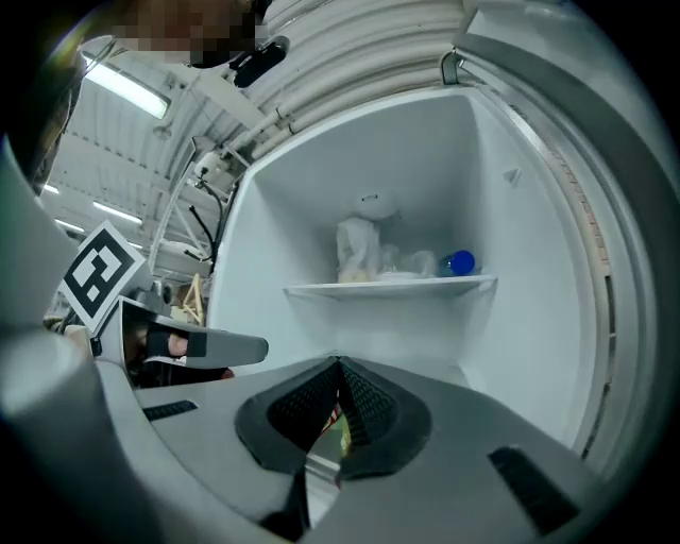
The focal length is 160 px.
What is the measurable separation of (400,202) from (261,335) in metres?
0.42

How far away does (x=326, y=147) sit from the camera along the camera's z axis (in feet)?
0.77

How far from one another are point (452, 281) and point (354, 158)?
263 mm

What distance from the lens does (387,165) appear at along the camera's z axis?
25.8 centimetres

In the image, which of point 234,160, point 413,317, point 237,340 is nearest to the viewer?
point 237,340

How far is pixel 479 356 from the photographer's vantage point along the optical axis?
22.1 centimetres

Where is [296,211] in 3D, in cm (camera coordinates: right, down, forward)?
(-11.6, -16.4, 40.4)

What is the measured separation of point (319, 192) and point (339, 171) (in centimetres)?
7.6

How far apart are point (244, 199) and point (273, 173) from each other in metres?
0.08

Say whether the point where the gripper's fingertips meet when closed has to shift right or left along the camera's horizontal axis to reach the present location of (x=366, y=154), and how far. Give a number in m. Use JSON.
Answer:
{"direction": "right", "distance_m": 0.051}

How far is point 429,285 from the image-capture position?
243 mm

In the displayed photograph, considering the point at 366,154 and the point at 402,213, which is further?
the point at 402,213

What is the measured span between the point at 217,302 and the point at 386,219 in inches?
16.63

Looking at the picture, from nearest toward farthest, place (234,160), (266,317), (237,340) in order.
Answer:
(237,340)
(266,317)
(234,160)

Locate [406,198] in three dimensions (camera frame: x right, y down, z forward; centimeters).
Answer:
(14.8, -17.1, 32.8)

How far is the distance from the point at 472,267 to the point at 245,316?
0.42 meters

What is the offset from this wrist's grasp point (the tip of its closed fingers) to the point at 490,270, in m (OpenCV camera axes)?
(0.235, -0.058, 0.086)

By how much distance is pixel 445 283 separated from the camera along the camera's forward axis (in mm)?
219

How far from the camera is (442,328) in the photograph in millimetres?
417

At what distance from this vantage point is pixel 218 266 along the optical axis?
9.58 inches

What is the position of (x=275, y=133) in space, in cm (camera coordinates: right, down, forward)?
(-53.9, -116.5, 102.6)

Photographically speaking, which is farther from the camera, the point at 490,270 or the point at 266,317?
the point at 266,317

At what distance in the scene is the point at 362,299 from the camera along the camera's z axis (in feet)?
1.76

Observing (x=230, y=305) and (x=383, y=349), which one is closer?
(x=230, y=305)

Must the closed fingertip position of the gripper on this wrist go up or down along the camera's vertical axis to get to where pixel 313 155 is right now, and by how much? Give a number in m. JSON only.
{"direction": "up", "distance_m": 0.268}

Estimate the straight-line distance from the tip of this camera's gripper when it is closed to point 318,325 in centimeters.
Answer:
38.2

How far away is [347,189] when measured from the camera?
0.33m
